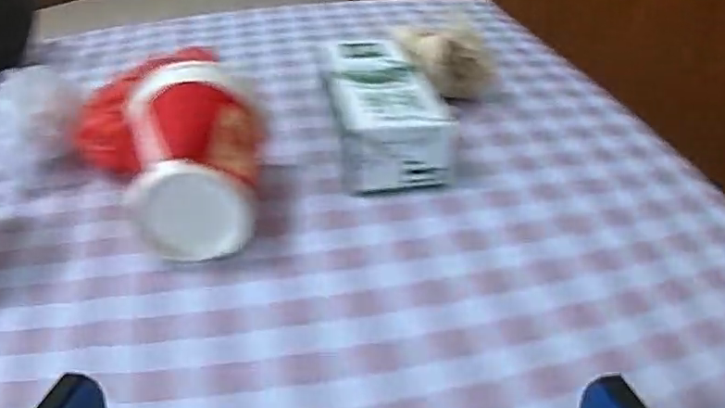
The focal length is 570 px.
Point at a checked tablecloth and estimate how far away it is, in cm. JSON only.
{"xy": [354, 310], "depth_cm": 22.6}
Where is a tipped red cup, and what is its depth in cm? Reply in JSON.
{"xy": [192, 161], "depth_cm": 22.5}
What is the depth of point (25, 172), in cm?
29.5
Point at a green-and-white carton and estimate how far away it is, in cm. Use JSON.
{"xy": [391, 120], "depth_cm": 27.3}
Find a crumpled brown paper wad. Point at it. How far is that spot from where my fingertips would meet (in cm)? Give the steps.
Where the fingertips would meet: pixel (336, 364), depth ≈ 13.1 cm
Crumpled brown paper wad: pixel (451, 59), depth ≈ 34.5 cm
Ahead = object depth - fingertip depth = 34.5 - 13.1 = 21.4 cm
Right of the fingertips ≈ 7.3 cm
Down from the fingertips ≈ -13.5 cm
Total distance = √(ahead² + right² + down²) = √(21.4² + 7.3² + (-13.5)²) = 26.3 cm
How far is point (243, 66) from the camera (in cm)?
43.0
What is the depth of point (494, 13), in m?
0.554
